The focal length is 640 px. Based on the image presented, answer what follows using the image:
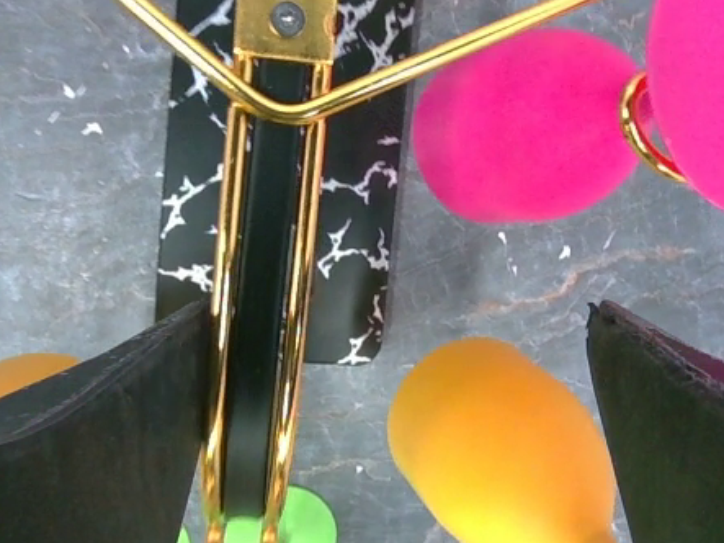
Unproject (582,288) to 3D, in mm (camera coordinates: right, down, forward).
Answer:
(156, 12, 440)

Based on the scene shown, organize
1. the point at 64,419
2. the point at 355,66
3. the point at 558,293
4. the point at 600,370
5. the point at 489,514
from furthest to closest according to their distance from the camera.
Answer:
the point at 558,293, the point at 355,66, the point at 489,514, the point at 600,370, the point at 64,419

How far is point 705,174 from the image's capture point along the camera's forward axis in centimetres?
14.2

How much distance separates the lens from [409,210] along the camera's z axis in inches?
16.53

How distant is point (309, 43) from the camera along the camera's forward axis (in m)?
0.129

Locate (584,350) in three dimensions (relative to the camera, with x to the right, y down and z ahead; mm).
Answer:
(163, 58, 457)

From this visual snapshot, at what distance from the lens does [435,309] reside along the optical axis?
1.414 ft

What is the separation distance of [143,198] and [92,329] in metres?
0.087

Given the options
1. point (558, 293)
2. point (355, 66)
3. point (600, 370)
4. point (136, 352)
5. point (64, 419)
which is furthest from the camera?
point (558, 293)

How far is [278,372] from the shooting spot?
145mm

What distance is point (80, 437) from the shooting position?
0.295 feet

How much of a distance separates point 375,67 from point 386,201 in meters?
0.082

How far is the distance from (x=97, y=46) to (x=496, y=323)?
30.7 centimetres

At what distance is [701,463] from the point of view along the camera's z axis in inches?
3.55

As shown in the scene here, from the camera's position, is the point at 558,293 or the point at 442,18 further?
the point at 558,293

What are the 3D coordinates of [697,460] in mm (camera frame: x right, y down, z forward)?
(50, 28, 92)

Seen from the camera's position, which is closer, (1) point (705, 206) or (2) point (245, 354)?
(2) point (245, 354)

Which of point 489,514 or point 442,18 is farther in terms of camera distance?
point 442,18

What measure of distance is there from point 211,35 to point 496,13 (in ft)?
0.595

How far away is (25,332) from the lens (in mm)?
406

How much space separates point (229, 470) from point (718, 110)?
140 millimetres

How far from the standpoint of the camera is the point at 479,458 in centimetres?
23.3

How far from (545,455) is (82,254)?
1.004 ft
